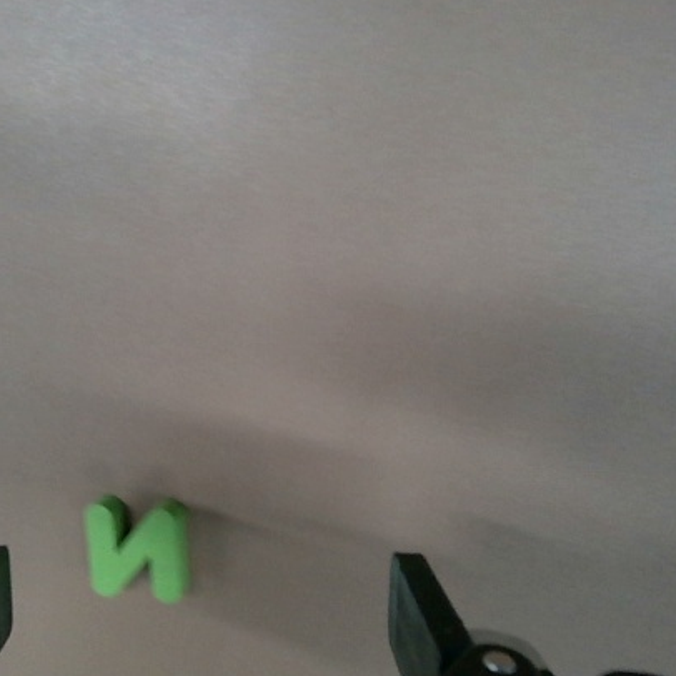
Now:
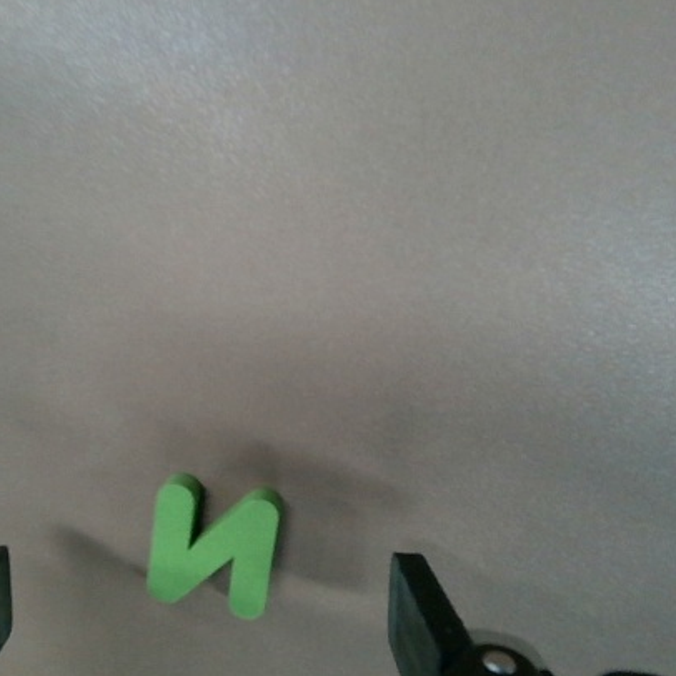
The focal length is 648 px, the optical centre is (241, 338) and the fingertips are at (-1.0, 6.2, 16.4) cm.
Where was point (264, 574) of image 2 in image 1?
[178, 566]
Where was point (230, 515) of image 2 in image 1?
[143, 524]
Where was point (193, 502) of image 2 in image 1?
[115, 516]
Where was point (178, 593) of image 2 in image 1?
[113, 589]
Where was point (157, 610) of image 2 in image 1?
[102, 602]
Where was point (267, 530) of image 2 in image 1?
[170, 534]
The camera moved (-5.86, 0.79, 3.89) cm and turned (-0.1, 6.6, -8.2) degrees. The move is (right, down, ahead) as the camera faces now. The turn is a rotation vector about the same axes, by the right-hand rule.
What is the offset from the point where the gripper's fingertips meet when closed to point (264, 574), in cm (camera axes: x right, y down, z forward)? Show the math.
In image 1: (178, 566)
Lens distortion: small
With the camera's turn undone = (178, 566) rotated by (0.1, -6.6, 8.2) degrees = (69, 553)
Shift in x = 69 - 264 = -195 px
Pixels from centre = 69 - 241 = -172 px
Depth = (focal length * move right - pixels from centre * move ahead) / shift = (648 * (-5.86) - (-172) * 3.89) / (-195) = (-3797.28 - (-669.08)) / (-195) = -3128.2 / (-195) = 16.0 cm
Right of the camera = (x - centre x) * depth / focal length = (264 - 241) * 16.0 / 648 = 0.6 cm
Down from the camera = (y - centre y) * depth / focal length = (574 - 338) * 16.0 / 648 = 5.8 cm
Offset = (right, down, depth) - fingertips = (0.6, 5.8, 16.0) - (-1.0, 6.2, 16.4) = (1.6, -0.4, -0.4) cm
Between the fingers? yes
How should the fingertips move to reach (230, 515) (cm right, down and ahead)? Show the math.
In image 1: (143, 524)
Lens distortion: small
With the camera's turn undone = (143, 524) rotated by (0.1, -6.6, 8.2) degrees = (39, 506)
Shift in x = 39 - 230 = -191 px
Pixels from centre = 39 - 241 = -202 px
Depth = (focal length * move right - pixels from centre * move ahead) / shift = (648 * (-5.86) - (-202) * 3.89) / (-191) = (-3797.28 - (-785.78)) / (-191) = -3011.5 / (-191) = 15.8 cm
Right of the camera = (x - centre x) * depth / focal length = (230 - 241) * 15.8 / 648 = -0.3 cm
Down from the camera = (y - centre y) * depth / focal length = (515 - 338) * 15.8 / 648 = 4.3 cm
Offset = (right, down, depth) - fingertips = (-0.3, 4.3, 15.8) - (-1.0, 6.2, 16.4) = (0.7, -1.9, -0.6) cm
Between the fingers? no
